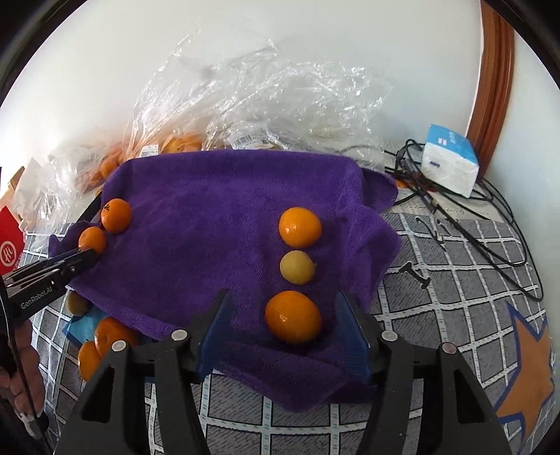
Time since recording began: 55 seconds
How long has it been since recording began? 55 seconds
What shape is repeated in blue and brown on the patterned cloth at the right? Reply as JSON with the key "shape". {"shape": "star"}
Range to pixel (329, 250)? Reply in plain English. That's 17.6 cm.
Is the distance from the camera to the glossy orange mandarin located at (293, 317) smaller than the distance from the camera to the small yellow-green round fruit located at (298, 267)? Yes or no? yes
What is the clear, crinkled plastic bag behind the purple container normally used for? It is normally used for holding or carrying things such as groceries.
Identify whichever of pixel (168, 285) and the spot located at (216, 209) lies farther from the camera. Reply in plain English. the spot located at (216, 209)
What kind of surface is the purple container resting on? A patterned cloth
